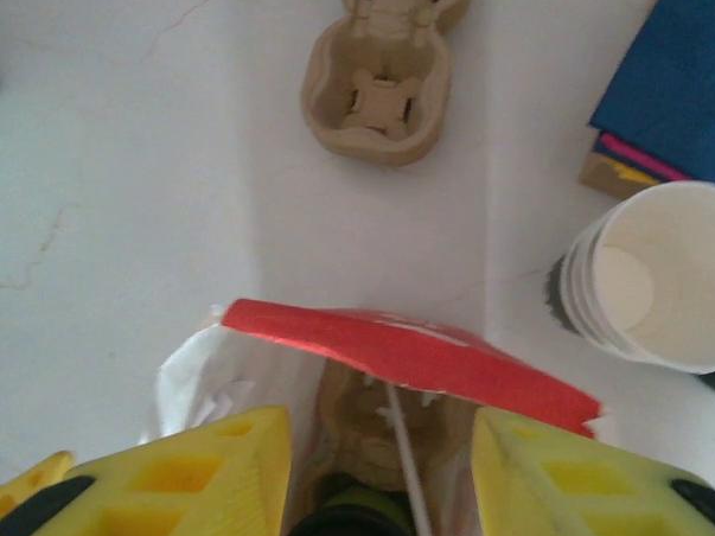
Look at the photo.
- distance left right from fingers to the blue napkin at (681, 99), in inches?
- Should be 8 inches right.
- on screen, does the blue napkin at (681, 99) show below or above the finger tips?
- The blue napkin at (681, 99) appears above the finger tips in the photo.
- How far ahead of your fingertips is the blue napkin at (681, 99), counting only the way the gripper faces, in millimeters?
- About 261 millimeters.
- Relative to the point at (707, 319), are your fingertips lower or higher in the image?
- In the image, the fingertips appear lower than the point at (707, 319).
